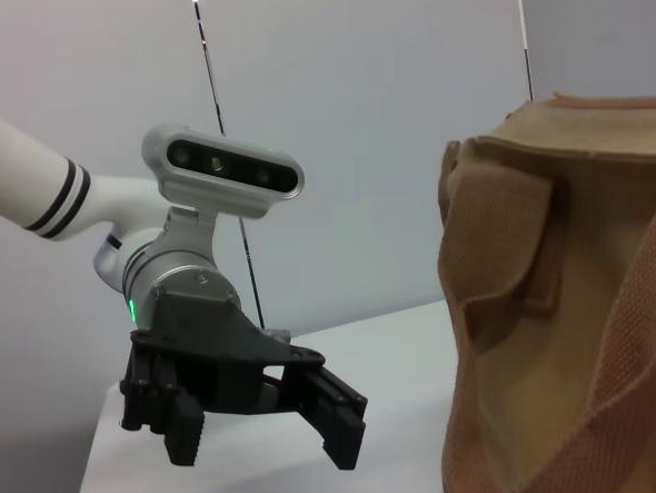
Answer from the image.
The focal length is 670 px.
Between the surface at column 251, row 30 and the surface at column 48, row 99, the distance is 242 mm.
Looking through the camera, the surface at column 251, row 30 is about 797 mm away.
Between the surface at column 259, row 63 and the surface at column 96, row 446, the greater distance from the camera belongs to the surface at column 259, row 63.
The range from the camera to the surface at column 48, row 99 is 764 mm.
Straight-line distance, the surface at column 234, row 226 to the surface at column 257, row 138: 110 mm.
